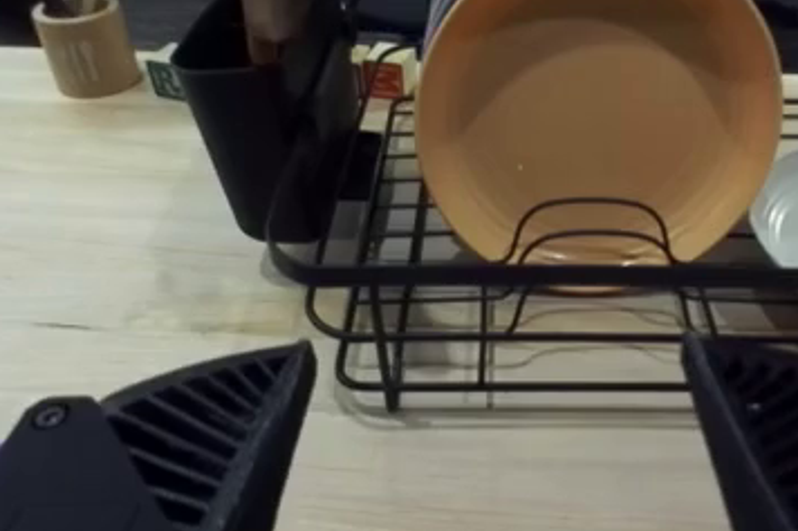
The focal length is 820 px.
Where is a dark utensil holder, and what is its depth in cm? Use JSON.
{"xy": [276, 110], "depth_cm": 37.1}
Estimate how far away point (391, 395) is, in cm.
37.1
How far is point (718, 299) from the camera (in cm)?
43.0
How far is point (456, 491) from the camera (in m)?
0.345
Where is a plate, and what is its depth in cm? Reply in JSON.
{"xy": [599, 88], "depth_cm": 40.6}
